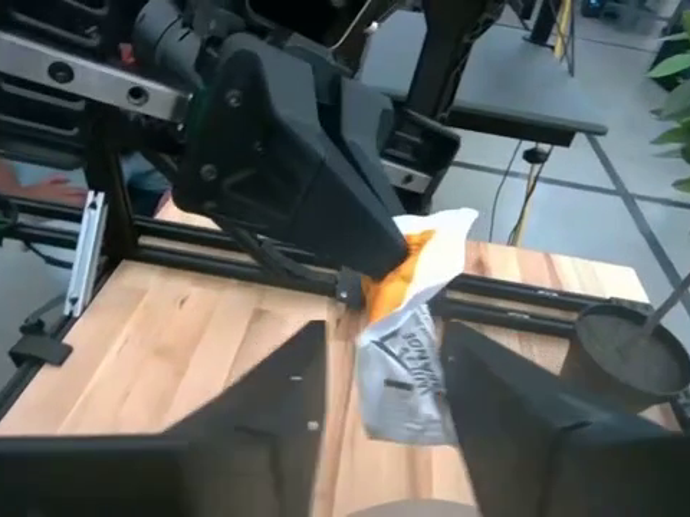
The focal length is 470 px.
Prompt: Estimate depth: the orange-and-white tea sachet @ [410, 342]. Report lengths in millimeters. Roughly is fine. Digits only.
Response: 109

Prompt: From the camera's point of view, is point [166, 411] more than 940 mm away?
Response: nope

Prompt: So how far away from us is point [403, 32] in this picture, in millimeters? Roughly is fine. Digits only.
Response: 1084

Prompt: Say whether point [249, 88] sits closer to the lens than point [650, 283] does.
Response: yep

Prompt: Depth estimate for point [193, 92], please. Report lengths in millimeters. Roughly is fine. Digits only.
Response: 146

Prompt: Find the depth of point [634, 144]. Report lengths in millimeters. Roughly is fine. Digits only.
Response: 3296

